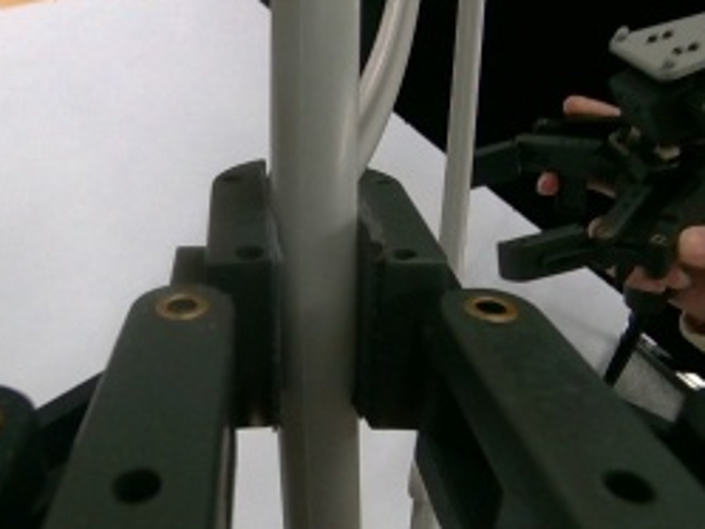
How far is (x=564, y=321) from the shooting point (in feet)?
1.604

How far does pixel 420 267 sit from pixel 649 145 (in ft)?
1.000

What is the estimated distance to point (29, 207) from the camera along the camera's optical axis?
328 millimetres

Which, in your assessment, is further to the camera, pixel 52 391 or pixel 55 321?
pixel 55 321

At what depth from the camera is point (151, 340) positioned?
7.0 cm

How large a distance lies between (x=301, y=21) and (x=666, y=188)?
29.0cm

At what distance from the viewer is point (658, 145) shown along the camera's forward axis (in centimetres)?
34.2

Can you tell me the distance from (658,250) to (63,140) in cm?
33.6

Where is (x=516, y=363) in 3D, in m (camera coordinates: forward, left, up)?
(0.072, -0.018, -0.011)

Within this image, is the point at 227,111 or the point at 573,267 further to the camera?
the point at 227,111

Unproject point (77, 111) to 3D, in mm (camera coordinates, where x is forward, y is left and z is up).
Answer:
(392, 184, 103)

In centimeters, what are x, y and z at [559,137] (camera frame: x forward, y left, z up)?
(38.6, -12.0, 7.6)

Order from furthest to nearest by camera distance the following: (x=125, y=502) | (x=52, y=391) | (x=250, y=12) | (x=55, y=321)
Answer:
(x=250, y=12)
(x=55, y=321)
(x=52, y=391)
(x=125, y=502)

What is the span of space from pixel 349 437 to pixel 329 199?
1.54 inches

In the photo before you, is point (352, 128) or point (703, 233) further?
point (703, 233)

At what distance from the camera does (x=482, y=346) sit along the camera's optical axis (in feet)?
0.245

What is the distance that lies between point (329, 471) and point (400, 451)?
262mm

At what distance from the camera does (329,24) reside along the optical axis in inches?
3.52

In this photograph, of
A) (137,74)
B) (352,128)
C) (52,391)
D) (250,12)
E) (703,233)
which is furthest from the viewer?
(250,12)

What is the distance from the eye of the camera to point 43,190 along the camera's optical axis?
34.0 centimetres

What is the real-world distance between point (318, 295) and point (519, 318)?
0.030 m

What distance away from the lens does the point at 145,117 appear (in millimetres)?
419

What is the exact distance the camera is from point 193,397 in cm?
6.2
